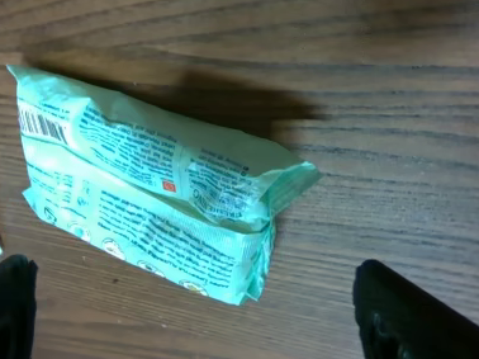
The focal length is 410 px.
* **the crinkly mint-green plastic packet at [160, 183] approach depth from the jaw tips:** 56 millimeters
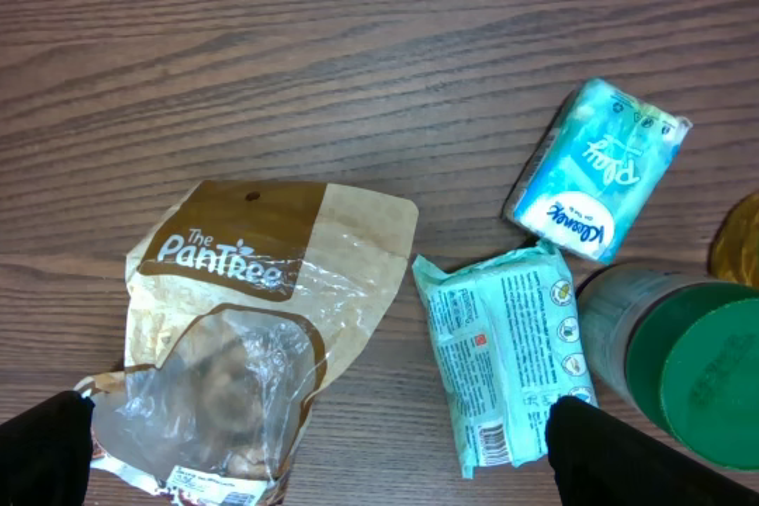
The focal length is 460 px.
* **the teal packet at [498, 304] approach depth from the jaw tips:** 119 millimeters
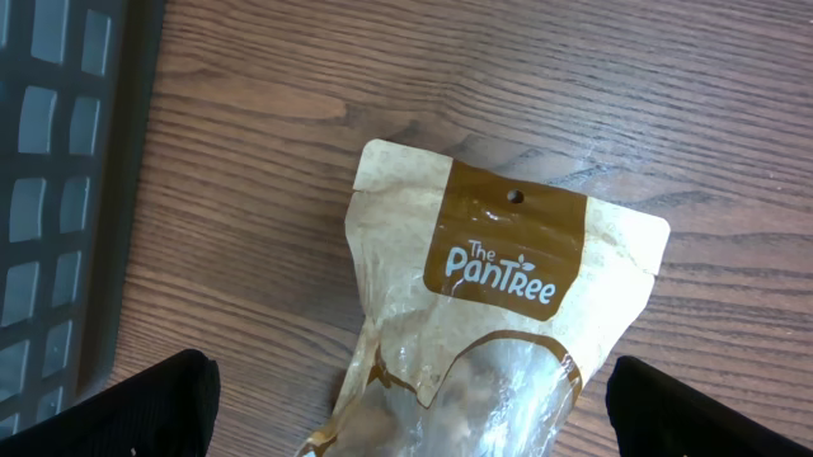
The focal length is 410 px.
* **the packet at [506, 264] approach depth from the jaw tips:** 87 millimeters
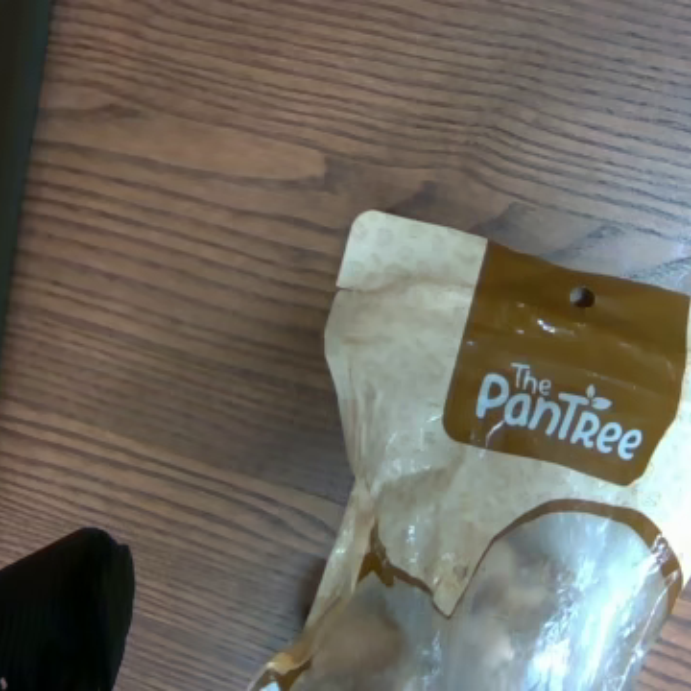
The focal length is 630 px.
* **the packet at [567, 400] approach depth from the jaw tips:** 87 millimeters
